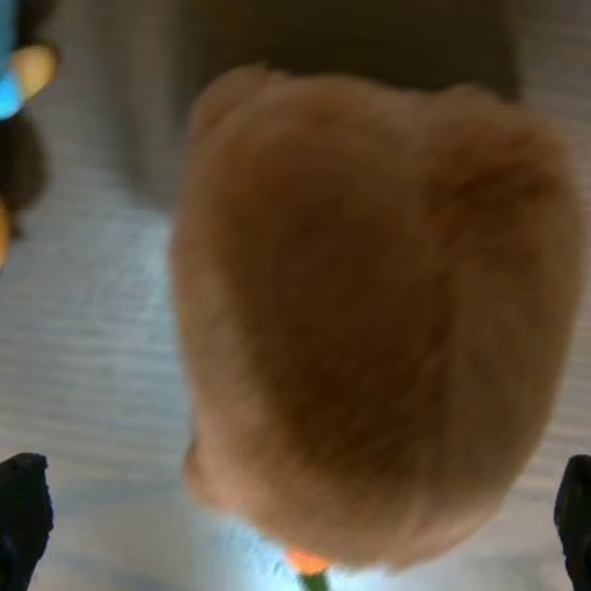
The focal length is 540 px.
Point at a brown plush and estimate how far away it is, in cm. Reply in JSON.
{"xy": [378, 240], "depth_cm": 7.1}
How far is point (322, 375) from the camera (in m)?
0.073
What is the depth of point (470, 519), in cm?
8.1
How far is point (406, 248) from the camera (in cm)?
7.0
